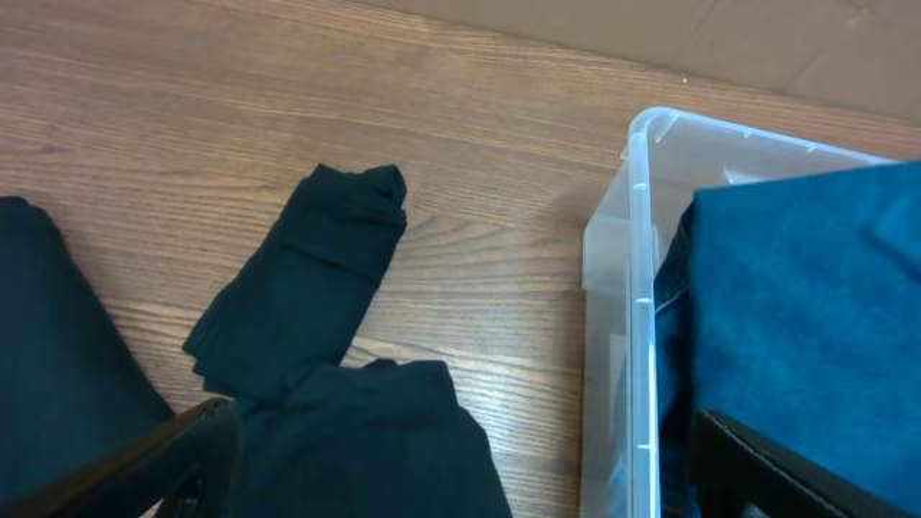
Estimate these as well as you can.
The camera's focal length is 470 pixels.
What distance is the black cloth near <81, 403> from the robot's fingertips, in cm? A rough figure will do. Format: JSON
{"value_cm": 30}
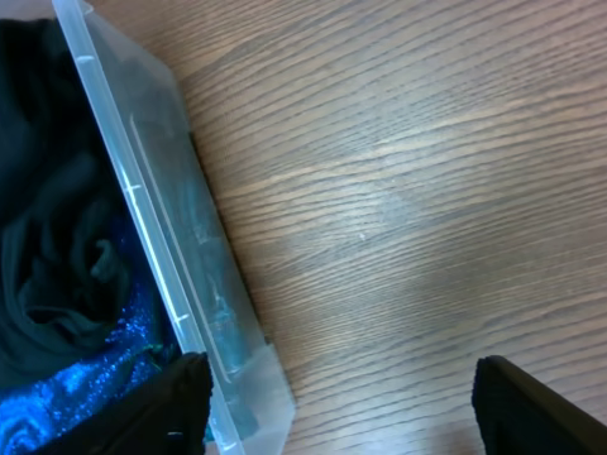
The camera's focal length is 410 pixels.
What distance is the blue garment near <34, 411> from the robot's fingertips, in cm? A rough figure will do. Format: JSON
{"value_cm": 28}
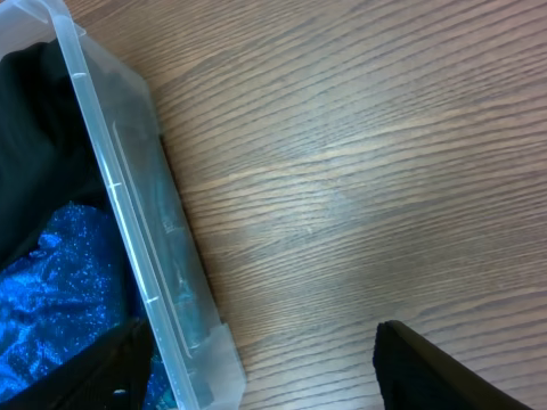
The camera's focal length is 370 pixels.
What distance is the black cloth near <6, 166> from the robot's fingertips, in cm? A rough figure will do. Format: JSON
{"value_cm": 25}
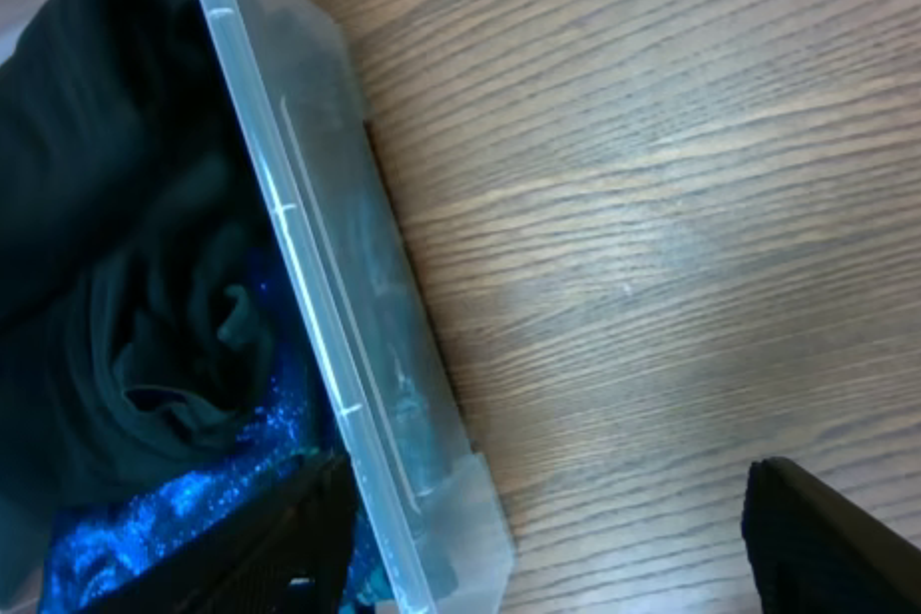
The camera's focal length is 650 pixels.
What distance is the black cloth near <96, 343> from the robot's fingertips, in cm? A rough figure will do. Format: JSON
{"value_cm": 23}
